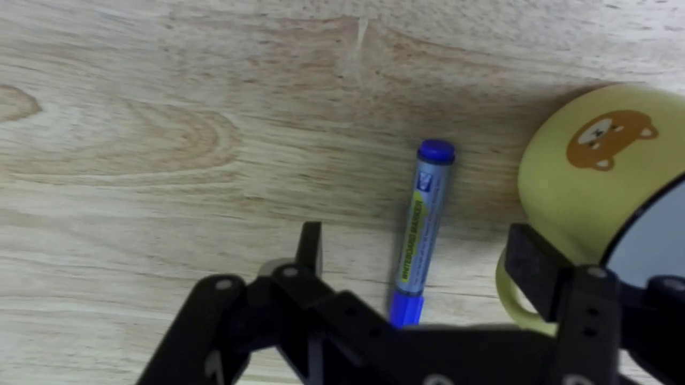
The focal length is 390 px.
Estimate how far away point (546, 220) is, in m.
0.17
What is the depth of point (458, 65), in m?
0.18
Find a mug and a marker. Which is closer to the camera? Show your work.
Mug: at (583, 198), depth ≈ 14.9 cm
Marker: at (420, 230), depth ≈ 21.5 cm
Compare the depths: 14.9 < 21.5
Closer: mug
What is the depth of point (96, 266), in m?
0.24
